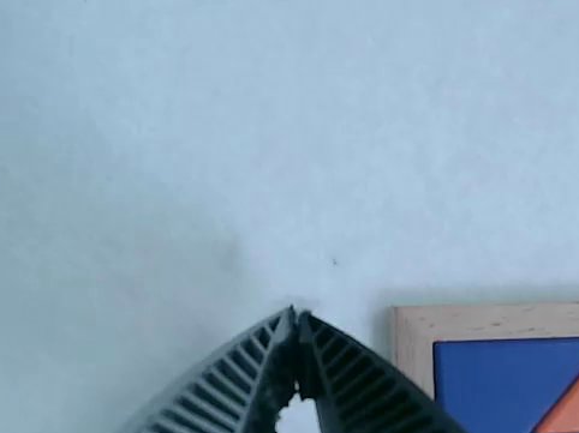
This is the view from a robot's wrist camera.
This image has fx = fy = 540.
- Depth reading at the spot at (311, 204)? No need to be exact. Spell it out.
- Sixteen centimetres.
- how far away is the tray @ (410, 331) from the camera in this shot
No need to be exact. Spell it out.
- Fifteen centimetres.
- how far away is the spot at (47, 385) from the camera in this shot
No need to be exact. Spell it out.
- Fifteen centimetres.
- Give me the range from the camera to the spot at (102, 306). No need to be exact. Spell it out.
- Sixteen centimetres.
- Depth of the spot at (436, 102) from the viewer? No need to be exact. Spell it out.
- Sixteen centimetres.
